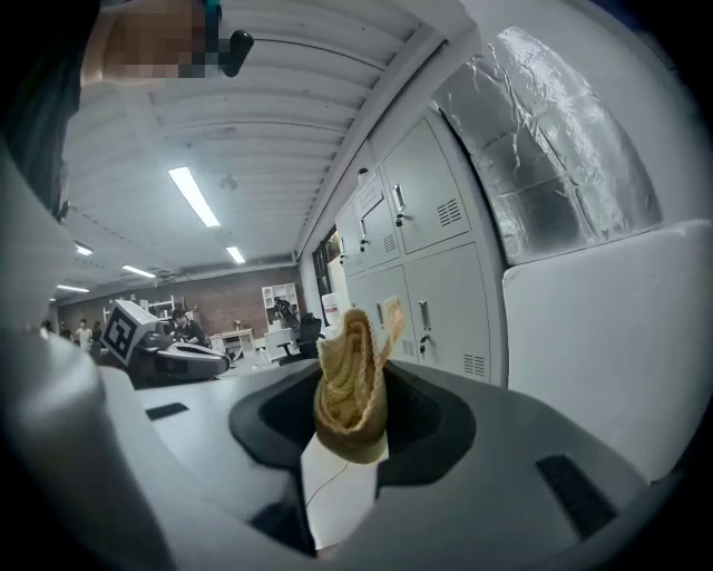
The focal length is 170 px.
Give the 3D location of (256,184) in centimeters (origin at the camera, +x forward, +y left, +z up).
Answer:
(188.7, 131.6, 127.0)

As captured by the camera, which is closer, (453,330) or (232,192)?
(453,330)

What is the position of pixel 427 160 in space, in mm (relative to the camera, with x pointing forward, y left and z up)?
(455, -232, 388)

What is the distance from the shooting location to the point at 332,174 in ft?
6.277

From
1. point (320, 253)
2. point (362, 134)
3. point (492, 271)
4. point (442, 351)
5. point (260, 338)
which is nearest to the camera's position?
point (492, 271)

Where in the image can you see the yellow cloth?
(348,384)

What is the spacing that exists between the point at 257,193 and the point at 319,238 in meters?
1.839

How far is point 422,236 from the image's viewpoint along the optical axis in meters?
0.536

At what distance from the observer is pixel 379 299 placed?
827 mm

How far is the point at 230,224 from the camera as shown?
263.6 centimetres

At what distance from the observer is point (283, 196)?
2.345 m

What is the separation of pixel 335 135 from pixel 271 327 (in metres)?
5.041

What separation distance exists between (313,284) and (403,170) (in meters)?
4.209

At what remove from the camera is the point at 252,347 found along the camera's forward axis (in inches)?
176.98

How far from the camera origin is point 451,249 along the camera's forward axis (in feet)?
1.473

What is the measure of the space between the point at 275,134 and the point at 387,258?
168.0 centimetres

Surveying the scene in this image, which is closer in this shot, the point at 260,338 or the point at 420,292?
the point at 420,292

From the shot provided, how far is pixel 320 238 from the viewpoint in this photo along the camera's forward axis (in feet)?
12.533
